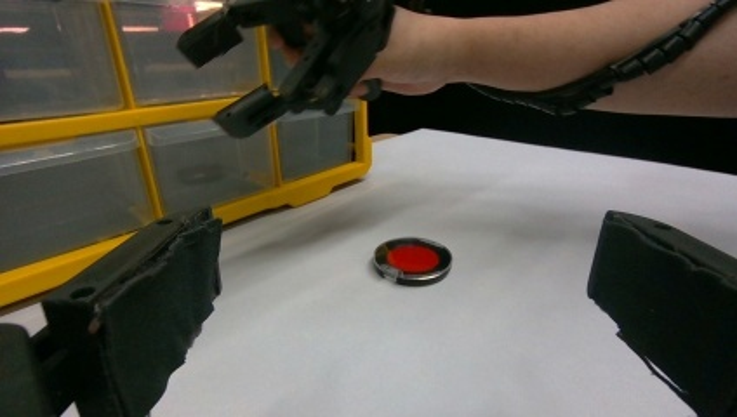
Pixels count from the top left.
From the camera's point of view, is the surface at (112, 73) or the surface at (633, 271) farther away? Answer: surface at (112, 73)
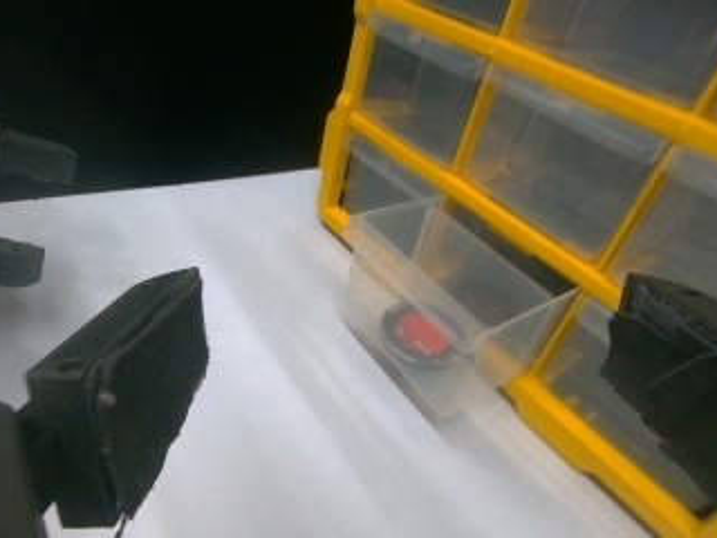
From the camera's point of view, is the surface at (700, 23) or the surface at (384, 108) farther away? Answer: surface at (384, 108)
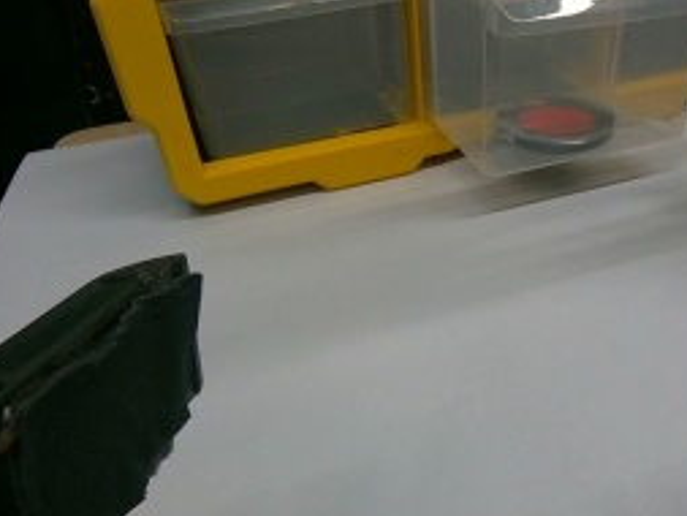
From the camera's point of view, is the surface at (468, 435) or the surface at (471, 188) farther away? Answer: surface at (471, 188)
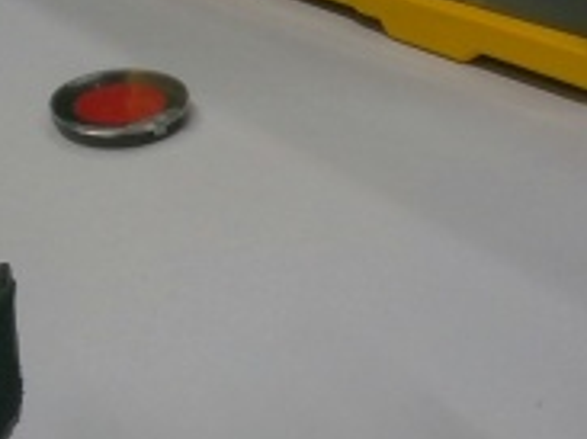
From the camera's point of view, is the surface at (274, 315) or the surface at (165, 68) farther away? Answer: surface at (165, 68)
